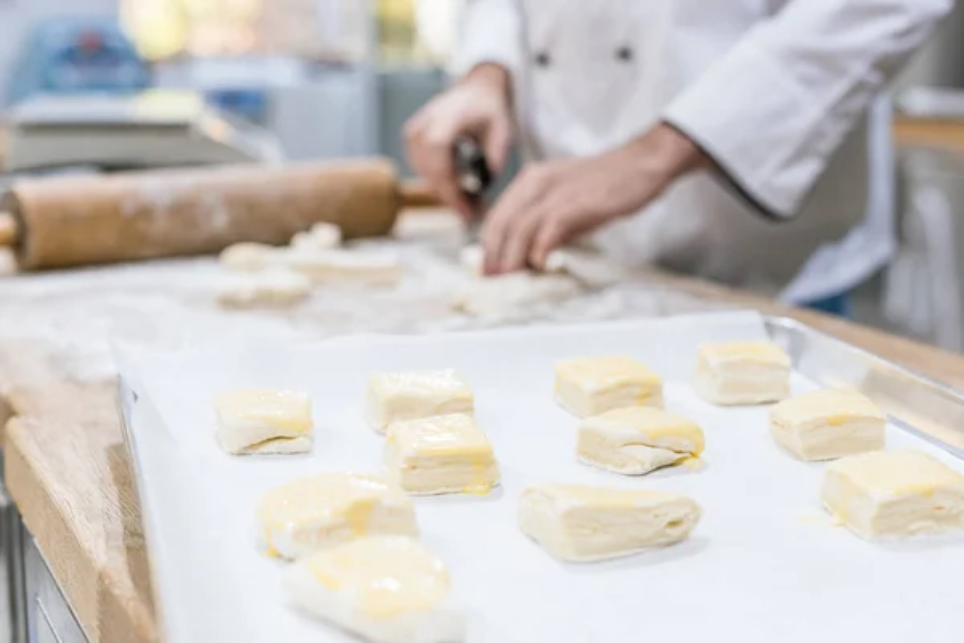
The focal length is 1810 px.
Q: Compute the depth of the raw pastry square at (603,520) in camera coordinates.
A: 707 mm
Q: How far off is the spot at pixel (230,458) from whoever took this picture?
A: 777 mm
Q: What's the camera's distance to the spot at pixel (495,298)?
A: 1050 mm
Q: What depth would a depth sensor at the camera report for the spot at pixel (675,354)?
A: 895 mm
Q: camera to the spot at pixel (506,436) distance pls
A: 815 mm
